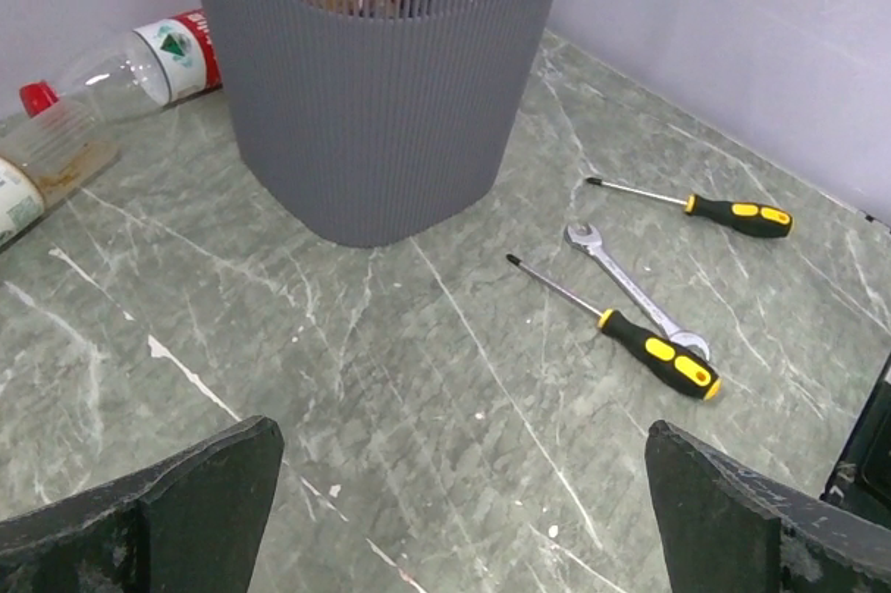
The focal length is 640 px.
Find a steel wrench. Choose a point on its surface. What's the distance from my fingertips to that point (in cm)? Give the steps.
Where the fingertips would meet: pixel (461, 430), depth ≈ 14.9 cm
Steel wrench: pixel (582, 234), depth ≈ 57.6 cm
Forward = object depth − fingertip depth = 57.6 − 14.9 = 42.7 cm
Right of the fingertips ≈ 9.2 cm
Down from the fingertips ≈ -12.8 cm
Distance = √(forward² + right² + down²) = √(42.7² + 9.2² + (-12.8)²) = 45.5 cm
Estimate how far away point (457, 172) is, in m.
0.514
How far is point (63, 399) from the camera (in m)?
0.404
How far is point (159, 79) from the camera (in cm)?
55.4
